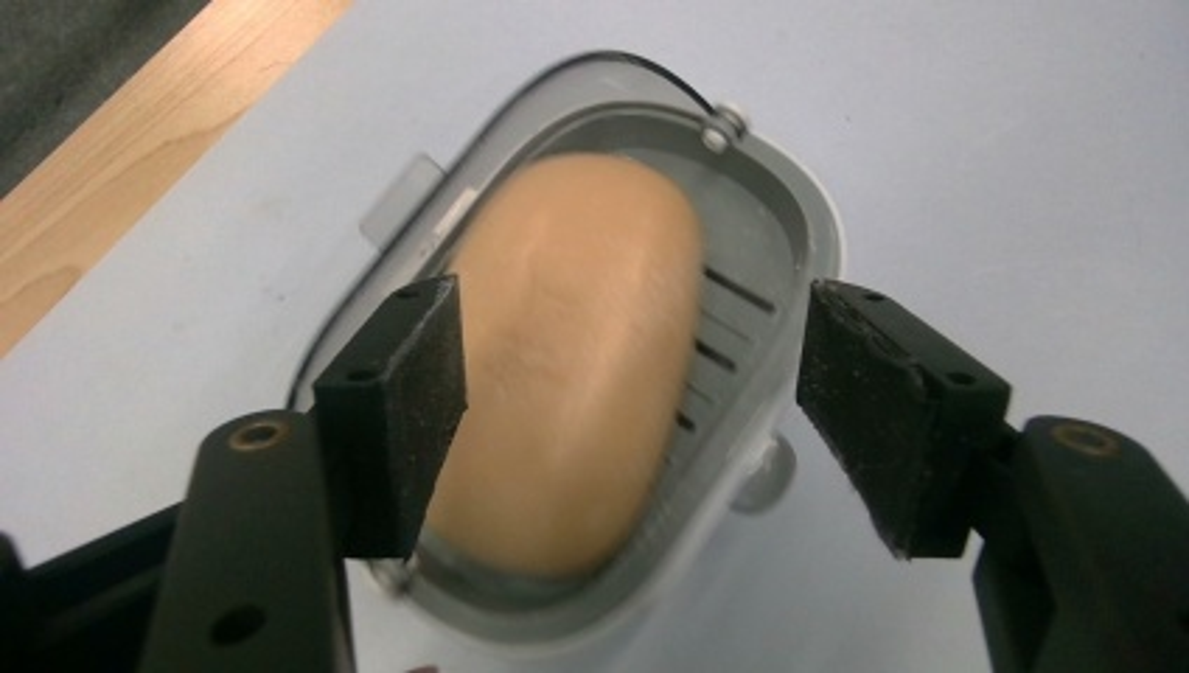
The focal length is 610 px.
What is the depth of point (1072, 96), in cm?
18.7
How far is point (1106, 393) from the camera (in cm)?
17.1
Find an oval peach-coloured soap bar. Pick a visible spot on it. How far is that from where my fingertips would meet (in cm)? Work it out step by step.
Where the fingertips would meet: pixel (621, 310), depth ≈ 10.8 cm
Oval peach-coloured soap bar: pixel (531, 444), depth ≈ 12.7 cm
Ahead = object depth - fingertip depth = 12.7 - 10.8 = 1.9 cm
Right of the fingertips ≈ -1.8 cm
Down from the fingertips ≈ 2.7 cm
Straight-line distance = sqrt(ahead^2 + right^2 + down^2) = sqrt(1.9^2 + (-1.8)^2 + 2.7^2) = 3.8 cm
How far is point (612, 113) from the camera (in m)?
0.145
